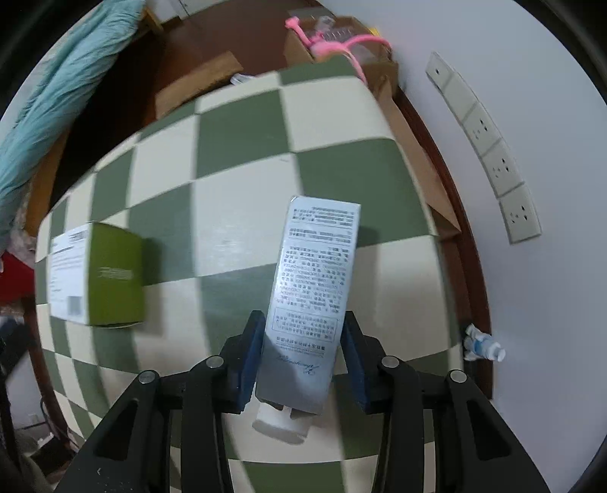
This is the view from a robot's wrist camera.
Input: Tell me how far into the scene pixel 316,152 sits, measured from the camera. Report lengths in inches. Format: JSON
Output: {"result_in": 6.0}
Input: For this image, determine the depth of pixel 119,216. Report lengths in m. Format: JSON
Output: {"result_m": 0.172}
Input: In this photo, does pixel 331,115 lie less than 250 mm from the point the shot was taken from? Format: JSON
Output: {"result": true}
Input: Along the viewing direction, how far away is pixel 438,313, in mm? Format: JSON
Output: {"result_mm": 128}
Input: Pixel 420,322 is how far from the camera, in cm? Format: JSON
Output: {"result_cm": 12.9}
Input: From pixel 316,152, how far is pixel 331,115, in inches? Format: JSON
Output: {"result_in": 1.5}
